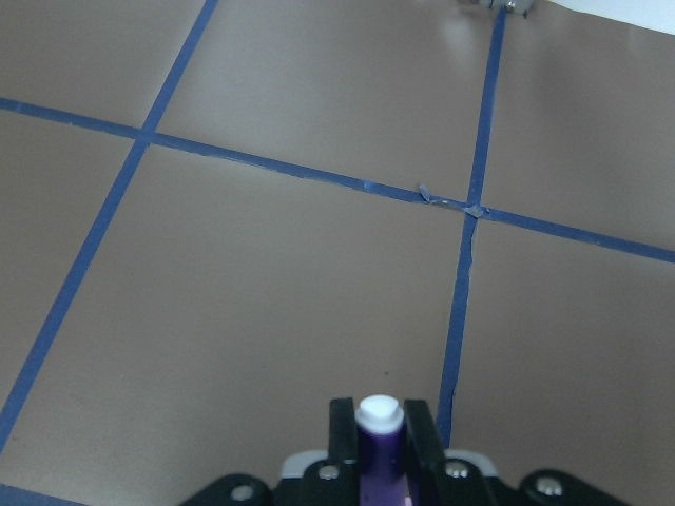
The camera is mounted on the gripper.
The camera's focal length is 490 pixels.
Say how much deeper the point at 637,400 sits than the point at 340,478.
19.8 cm

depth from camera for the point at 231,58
39.7 cm

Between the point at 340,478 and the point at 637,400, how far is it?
27.5 cm

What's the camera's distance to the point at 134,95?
37.5 cm

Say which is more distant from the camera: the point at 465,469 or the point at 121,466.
The point at 121,466

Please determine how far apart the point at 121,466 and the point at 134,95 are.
26.4 cm

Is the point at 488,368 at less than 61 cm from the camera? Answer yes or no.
Yes

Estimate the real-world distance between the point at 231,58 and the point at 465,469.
37.5 cm

